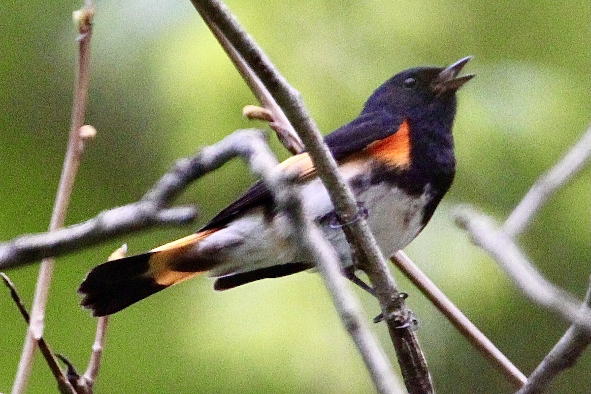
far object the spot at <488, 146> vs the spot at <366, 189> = spot at <488, 146>
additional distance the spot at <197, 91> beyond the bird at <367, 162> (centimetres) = 5.9
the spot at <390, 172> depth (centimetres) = 31.9
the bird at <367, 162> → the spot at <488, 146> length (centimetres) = 7.9
